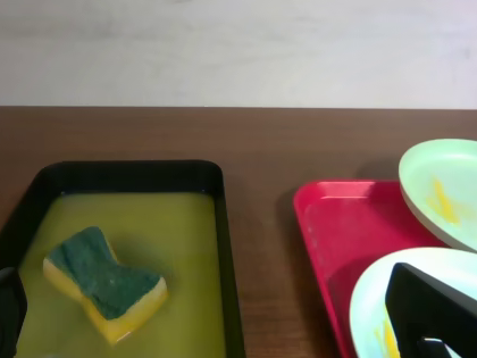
**Which vertical rule-of-thirds line is the sponge nearer to: right or left?
(a) left
(b) right**
a

**To spot the sponge near the beginning of an edge-to-edge sweep of the photo, should the sweep begin at the right or left edge?
(a) left
(b) right**
a

